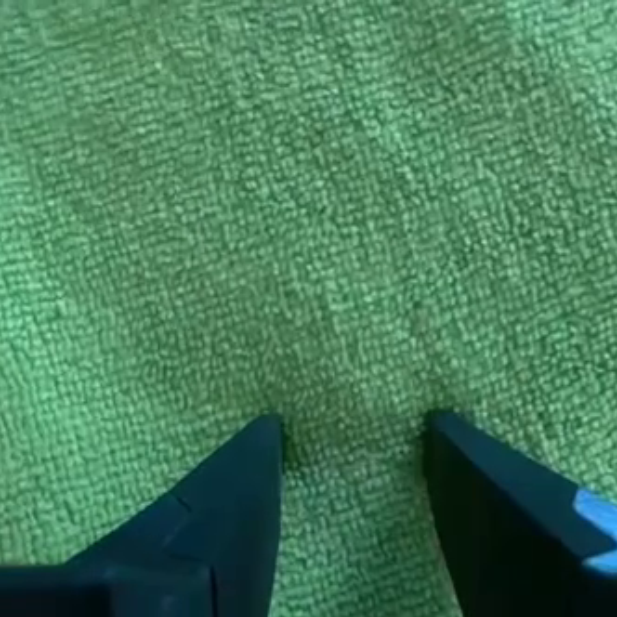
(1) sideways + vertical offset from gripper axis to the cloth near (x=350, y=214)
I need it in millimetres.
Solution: 2 millimetres left and 38 millimetres up.
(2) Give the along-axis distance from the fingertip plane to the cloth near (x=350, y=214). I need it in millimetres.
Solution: Approx. 14 millimetres.
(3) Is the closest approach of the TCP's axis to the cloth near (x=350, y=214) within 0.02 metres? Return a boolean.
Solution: False
